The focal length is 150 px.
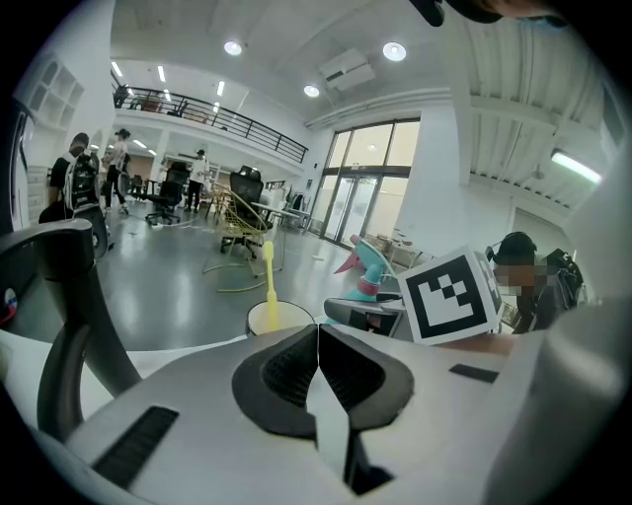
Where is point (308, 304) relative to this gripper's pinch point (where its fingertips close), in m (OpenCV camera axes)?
(-0.077, 0.381, 1.092)

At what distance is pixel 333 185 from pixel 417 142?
2790 millimetres

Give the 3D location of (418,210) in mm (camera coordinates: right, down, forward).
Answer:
(2113, -876, 2704)

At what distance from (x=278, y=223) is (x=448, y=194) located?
174.99 inches

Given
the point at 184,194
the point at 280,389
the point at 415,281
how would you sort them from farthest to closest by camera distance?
1. the point at 184,194
2. the point at 415,281
3. the point at 280,389

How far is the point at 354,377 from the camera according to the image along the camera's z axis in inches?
2.61

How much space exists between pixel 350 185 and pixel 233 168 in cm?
385.4

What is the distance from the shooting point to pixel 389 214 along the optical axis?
3.415m

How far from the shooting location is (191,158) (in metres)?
3.274

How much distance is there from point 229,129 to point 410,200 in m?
5.627

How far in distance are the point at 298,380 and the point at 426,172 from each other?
3.849m

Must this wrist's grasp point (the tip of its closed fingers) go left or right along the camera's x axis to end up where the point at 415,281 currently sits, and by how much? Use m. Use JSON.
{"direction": "right", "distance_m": 0.074}

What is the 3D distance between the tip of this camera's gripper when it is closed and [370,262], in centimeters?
11.8

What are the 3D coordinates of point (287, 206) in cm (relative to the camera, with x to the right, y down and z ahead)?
(-99.3, -157.1, 492.5)

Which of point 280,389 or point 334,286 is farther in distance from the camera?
point 334,286

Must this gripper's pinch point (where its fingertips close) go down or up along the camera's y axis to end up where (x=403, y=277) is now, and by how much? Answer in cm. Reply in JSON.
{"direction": "up", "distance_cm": 3.1}

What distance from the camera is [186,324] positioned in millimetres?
588

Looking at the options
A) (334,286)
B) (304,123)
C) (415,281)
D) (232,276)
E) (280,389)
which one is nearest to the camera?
(280,389)

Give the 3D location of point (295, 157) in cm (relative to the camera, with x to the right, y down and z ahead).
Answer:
(-81.9, -370.1, 518.1)

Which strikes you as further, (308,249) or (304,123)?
(304,123)

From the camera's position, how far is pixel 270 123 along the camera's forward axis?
412.7 centimetres

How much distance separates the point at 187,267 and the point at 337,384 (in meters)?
1.477

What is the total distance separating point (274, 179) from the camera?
18.548 ft

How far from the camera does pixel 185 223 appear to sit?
209.0cm

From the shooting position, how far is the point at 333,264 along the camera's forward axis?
2555 mm

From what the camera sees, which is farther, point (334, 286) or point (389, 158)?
point (389, 158)

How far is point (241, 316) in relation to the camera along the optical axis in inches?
32.17
